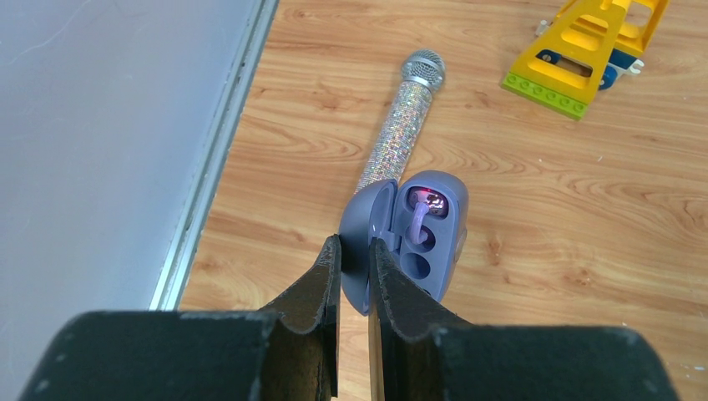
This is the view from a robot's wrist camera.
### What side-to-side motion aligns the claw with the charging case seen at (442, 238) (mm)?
Right by 34 mm.

